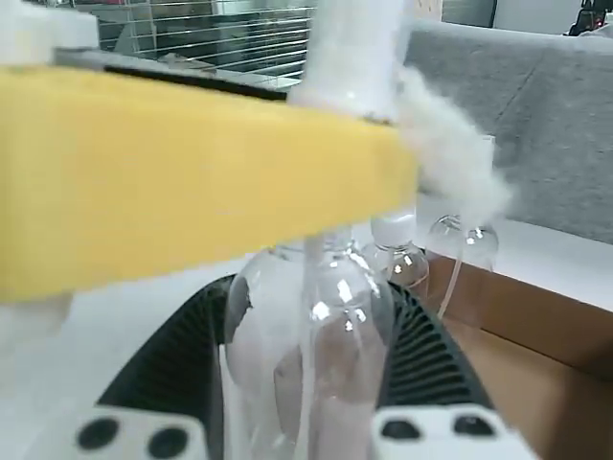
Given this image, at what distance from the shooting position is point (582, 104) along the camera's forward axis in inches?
14.28

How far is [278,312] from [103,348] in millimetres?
261

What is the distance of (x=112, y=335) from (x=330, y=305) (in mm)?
275

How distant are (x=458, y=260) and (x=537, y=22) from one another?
1.75m

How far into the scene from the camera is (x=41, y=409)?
267 millimetres

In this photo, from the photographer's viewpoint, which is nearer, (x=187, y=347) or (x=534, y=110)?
(x=187, y=347)

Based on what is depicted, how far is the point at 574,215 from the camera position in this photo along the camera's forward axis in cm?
40.6

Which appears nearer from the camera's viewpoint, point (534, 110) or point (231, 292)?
point (231, 292)

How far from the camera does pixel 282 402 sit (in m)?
0.11

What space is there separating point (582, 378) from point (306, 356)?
0.25 metres

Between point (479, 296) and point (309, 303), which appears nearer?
point (309, 303)

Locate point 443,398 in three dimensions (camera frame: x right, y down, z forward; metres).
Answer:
(0.025, 0.032, 0.083)

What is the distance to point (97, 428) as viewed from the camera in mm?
73

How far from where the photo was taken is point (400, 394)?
85 mm

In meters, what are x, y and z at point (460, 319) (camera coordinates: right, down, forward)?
(0.094, 0.058, 0.281)

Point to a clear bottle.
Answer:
(315,354)

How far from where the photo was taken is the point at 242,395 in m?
0.11

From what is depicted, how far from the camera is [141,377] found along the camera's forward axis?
0.09m
